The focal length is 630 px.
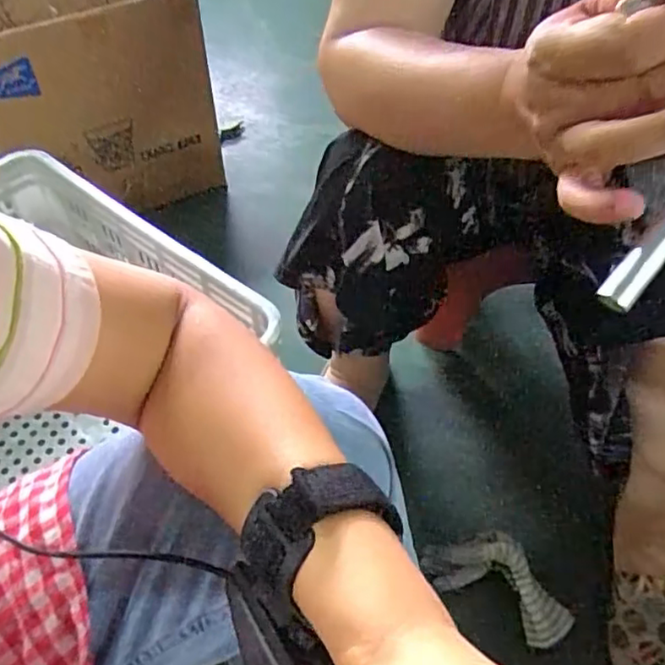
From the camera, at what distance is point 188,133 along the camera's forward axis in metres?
1.09

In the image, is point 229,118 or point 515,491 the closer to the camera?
point 515,491

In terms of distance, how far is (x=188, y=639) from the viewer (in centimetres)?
36.4

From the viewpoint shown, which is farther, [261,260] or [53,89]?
[261,260]

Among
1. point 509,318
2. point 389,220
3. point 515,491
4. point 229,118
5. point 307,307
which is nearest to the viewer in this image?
point 389,220

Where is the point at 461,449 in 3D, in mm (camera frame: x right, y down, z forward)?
(174, 156, 861)

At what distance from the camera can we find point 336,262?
20.97 inches

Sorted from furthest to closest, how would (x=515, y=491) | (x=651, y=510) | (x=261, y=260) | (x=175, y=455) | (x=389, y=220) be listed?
(x=261, y=260) → (x=515, y=491) → (x=651, y=510) → (x=389, y=220) → (x=175, y=455)

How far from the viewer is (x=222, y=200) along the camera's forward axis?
1206mm

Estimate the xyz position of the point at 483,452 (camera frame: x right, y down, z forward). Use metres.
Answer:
(0.199, 0.158, 0.845)

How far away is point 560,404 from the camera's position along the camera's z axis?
831 millimetres

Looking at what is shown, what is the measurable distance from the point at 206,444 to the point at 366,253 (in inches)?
10.53

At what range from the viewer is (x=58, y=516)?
1.200ft

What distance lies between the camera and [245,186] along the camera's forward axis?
1.25 meters

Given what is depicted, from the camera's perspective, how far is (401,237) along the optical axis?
50.1 centimetres

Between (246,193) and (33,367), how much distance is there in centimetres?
104.2

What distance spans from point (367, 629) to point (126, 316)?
0.17m

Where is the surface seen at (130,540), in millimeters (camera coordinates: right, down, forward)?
(-110, 112, 338)

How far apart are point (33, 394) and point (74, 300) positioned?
0.137ft

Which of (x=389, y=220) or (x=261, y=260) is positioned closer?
(x=389, y=220)

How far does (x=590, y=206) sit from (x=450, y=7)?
393mm

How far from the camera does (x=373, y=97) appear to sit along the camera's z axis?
496 millimetres

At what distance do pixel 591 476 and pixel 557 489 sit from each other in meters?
0.05
